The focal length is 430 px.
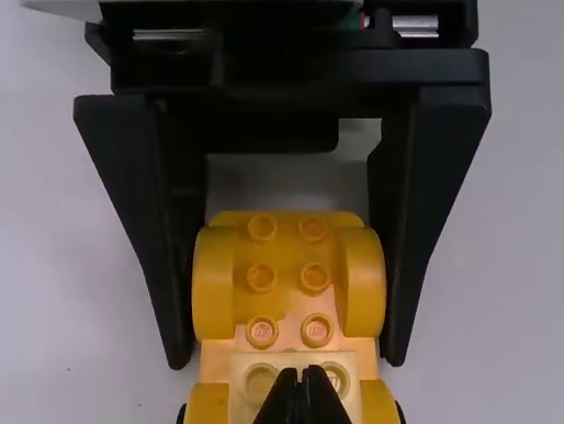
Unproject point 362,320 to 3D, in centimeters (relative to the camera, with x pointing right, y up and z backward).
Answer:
(2.3, -3.1, -12.1)

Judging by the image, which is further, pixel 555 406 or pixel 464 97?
pixel 555 406

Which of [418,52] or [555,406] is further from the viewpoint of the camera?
[555,406]

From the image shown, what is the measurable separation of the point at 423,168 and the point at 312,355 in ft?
0.19

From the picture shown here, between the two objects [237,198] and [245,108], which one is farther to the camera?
[237,198]

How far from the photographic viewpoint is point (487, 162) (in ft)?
0.59

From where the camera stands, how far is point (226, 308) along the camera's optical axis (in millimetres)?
119

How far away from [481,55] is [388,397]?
0.300 ft

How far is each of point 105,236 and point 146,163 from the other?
0.06m

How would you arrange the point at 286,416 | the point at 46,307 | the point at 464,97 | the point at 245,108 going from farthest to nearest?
the point at 46,307, the point at 245,108, the point at 464,97, the point at 286,416

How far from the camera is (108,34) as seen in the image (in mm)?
109

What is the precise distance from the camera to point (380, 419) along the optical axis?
10.7cm

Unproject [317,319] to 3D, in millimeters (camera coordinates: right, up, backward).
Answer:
(10, -31, -124)

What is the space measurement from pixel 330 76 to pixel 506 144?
0.12 meters

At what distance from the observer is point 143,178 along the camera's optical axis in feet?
0.37

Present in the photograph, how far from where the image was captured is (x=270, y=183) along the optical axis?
6.72 inches

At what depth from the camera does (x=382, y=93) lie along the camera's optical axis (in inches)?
4.29

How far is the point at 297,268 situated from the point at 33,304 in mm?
91

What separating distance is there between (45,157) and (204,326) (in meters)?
0.10

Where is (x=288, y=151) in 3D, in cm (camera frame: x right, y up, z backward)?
(0.2, 2.3, -16.8)

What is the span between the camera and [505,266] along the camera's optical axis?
0.16 meters

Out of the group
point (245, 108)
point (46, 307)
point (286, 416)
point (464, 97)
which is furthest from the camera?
point (46, 307)

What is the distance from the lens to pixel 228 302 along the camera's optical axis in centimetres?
11.9
